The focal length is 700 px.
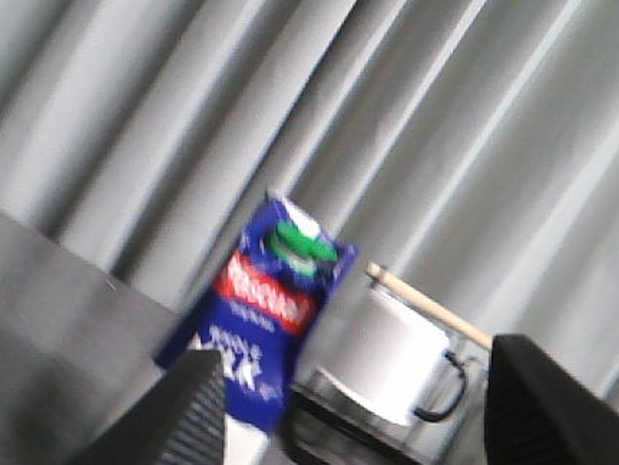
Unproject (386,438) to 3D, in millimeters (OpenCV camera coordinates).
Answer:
(85, 226, 778)

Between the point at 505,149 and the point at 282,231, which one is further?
the point at 505,149

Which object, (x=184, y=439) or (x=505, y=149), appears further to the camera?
(x=505, y=149)

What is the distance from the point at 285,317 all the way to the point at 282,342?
1.2 centimetres

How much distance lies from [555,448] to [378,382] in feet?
1.72

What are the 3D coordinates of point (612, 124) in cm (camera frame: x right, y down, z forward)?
(35.5, -12.7, 79.9)

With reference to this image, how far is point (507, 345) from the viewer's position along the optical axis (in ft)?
0.36

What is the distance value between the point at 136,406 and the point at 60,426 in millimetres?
401

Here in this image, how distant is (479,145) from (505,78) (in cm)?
8.2

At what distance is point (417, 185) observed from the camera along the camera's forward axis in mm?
823

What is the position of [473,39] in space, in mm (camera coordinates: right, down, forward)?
(191, -225, 805)

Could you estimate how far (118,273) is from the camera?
2.670 feet

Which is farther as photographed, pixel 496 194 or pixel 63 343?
pixel 496 194

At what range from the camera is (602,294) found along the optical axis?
856 millimetres

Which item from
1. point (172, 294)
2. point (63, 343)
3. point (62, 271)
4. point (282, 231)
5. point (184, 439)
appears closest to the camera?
point (184, 439)

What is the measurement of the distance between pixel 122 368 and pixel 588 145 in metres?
0.56

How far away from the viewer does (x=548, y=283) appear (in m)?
0.86

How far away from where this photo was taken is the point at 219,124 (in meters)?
0.81

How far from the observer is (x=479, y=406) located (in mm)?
764

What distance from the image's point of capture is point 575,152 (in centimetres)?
80.6

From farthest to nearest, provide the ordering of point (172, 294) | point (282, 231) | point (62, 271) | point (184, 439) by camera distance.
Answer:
point (172, 294) → point (62, 271) → point (282, 231) → point (184, 439)

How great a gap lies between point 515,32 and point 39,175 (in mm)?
548

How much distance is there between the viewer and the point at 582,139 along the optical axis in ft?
2.64
